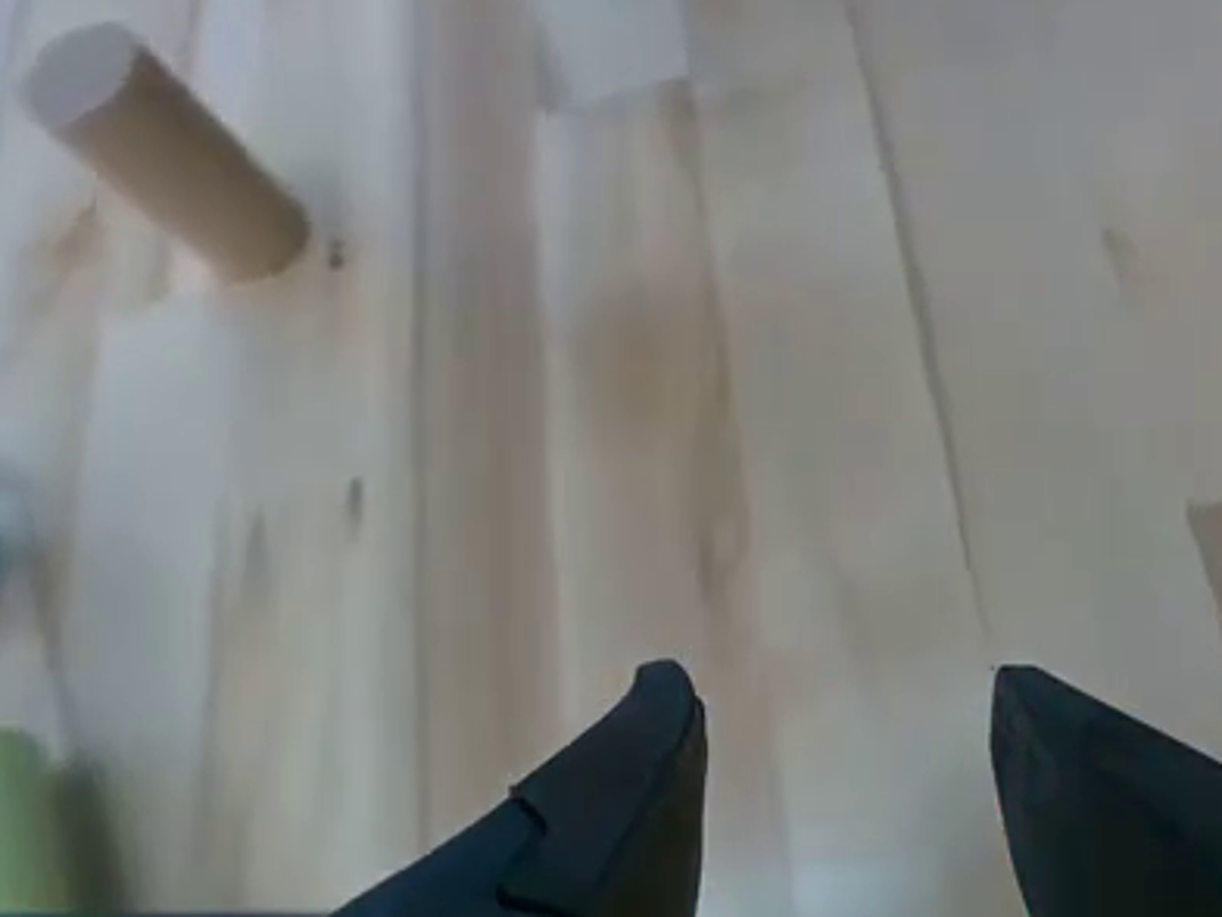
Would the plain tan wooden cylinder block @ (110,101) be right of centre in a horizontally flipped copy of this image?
yes
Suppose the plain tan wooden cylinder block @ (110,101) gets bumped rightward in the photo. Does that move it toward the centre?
yes
